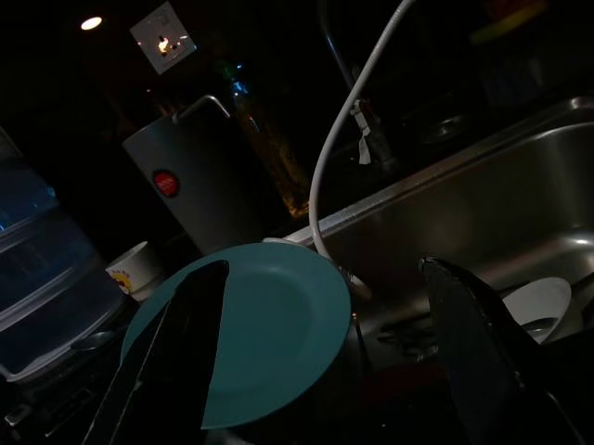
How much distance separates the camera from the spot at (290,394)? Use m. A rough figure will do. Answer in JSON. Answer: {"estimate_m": 0.27}
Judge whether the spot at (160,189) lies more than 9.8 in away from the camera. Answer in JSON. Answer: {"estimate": true}
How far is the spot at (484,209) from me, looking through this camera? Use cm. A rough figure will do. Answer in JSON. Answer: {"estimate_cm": 56}
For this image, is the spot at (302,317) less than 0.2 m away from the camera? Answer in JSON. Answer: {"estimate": false}
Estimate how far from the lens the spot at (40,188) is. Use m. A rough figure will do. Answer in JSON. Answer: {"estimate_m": 0.67}
